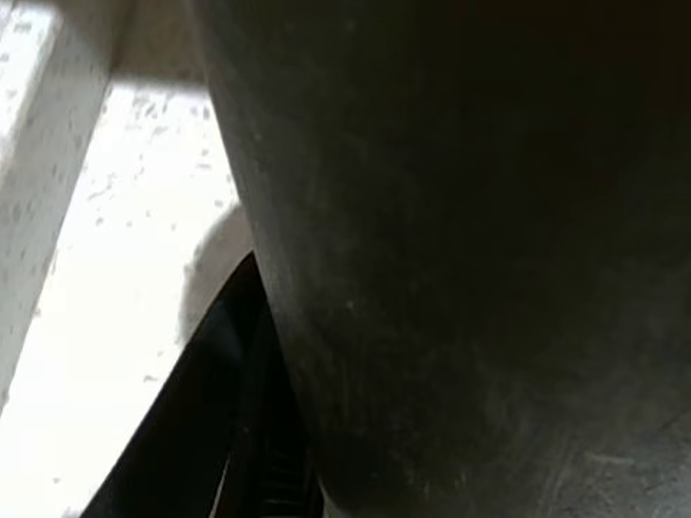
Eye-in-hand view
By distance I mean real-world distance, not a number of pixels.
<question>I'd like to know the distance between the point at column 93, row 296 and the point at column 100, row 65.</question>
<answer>Approximately 7.4 cm.</answer>
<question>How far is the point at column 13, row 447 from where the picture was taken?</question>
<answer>Approximately 24.6 cm.</answer>
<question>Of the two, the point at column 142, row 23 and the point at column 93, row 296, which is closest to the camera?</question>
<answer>The point at column 93, row 296.</answer>
